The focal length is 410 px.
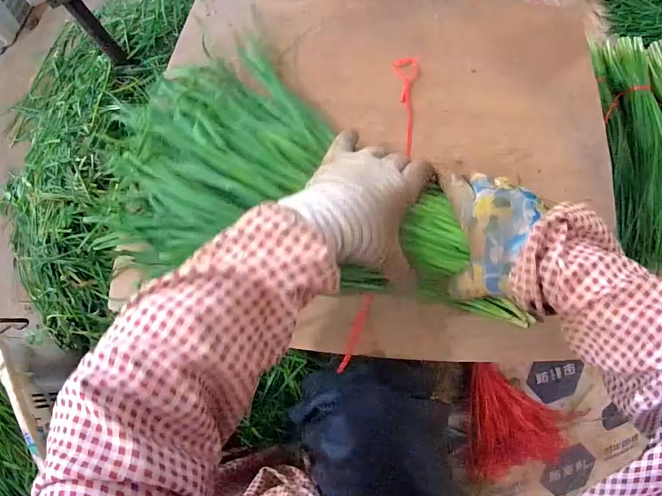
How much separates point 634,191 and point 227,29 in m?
0.769

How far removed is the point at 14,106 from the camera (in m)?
1.096

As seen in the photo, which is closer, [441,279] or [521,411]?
[441,279]

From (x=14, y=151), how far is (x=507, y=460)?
164.9cm

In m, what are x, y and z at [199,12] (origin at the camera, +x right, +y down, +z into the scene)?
(-0.207, -0.344, 0.514)

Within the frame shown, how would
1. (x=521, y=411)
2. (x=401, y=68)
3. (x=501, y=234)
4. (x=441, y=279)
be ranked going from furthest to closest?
(x=521, y=411)
(x=401, y=68)
(x=441, y=279)
(x=501, y=234)

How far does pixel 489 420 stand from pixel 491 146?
54.6 cm

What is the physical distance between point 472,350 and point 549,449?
0.520 m

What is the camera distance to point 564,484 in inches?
26.60

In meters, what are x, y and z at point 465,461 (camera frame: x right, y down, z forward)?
(0.259, 0.447, 0.715)

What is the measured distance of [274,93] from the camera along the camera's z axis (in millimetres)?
433

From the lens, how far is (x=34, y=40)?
1.144 m

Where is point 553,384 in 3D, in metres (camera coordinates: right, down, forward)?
(0.445, 0.299, 0.714)

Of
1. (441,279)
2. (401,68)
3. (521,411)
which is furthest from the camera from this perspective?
(521,411)

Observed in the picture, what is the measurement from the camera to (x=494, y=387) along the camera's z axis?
715 millimetres

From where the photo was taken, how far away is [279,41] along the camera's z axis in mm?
482

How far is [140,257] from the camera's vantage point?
435 millimetres

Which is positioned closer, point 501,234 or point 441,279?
point 501,234

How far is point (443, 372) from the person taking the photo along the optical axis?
2.468 feet

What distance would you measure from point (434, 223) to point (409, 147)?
0.126m

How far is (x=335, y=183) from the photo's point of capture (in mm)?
323

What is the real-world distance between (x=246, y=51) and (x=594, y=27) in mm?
1023
